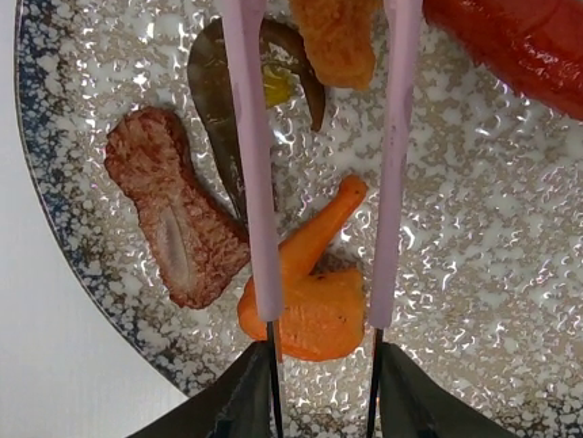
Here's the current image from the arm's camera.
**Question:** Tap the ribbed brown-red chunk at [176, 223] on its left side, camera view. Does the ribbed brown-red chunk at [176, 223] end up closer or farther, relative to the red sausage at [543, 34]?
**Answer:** closer

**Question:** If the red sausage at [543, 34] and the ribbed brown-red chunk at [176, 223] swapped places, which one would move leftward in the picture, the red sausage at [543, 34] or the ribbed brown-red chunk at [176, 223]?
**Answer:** the red sausage

